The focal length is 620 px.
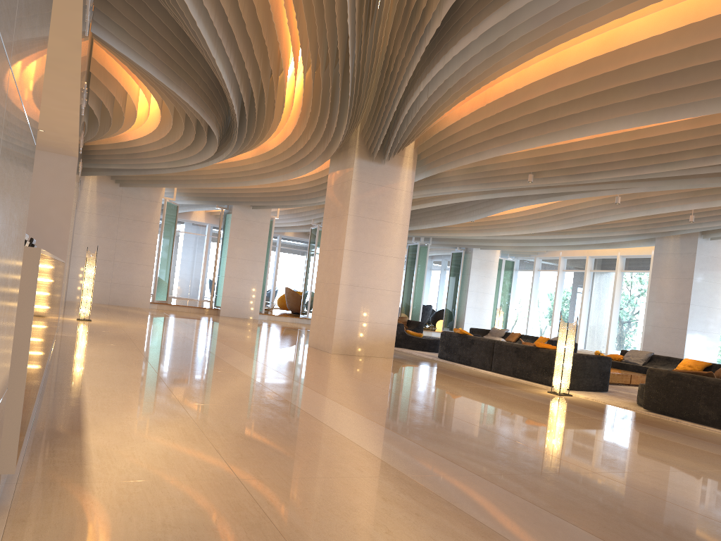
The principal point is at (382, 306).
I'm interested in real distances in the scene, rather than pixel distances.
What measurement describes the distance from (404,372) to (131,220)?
41.4ft

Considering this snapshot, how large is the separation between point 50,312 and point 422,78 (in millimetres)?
4719

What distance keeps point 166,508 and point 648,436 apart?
5.02m

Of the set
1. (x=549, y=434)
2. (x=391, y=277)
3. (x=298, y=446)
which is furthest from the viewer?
(x=391, y=277)

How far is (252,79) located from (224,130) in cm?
402

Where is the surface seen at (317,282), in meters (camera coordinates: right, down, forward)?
(-1.25, -0.47, 12.14)

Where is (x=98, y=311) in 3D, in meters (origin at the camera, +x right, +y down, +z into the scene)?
(-6.76, 0.12, 14.91)

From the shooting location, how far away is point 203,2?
5.82 meters

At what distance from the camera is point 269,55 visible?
25.2 ft

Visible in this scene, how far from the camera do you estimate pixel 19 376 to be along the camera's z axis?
2.46 meters

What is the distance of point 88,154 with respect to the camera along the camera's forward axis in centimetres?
1526

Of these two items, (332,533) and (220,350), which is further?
(220,350)

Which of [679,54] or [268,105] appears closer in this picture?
[679,54]

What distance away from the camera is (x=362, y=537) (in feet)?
8.69

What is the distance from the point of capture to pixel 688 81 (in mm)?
6608

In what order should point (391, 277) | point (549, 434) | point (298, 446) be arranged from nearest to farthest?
point (298, 446) < point (549, 434) < point (391, 277)

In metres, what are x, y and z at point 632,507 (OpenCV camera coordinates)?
(1.44, 1.16, 3.60)

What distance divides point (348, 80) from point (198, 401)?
6.50 metres

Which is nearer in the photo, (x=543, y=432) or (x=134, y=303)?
(x=543, y=432)

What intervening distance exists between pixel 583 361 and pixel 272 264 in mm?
20474

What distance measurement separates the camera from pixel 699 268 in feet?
50.2

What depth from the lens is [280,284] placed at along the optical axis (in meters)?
28.5

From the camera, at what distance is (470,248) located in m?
24.0
